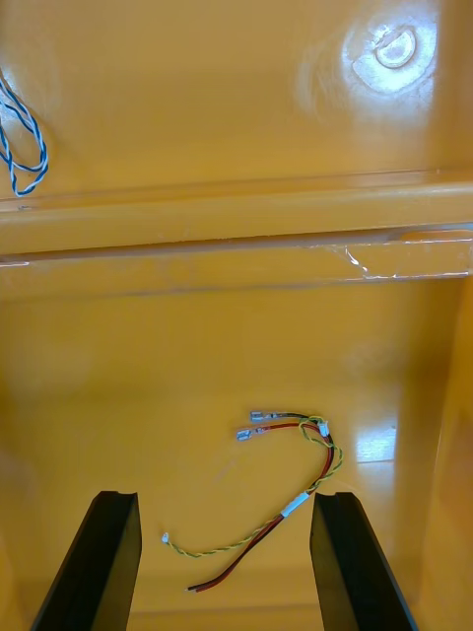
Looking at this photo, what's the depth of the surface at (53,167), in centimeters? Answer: 19
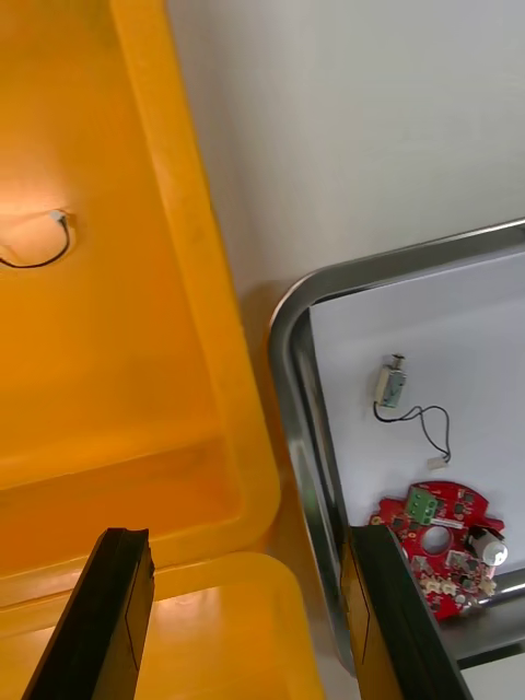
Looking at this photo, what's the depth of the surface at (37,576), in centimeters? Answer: 18
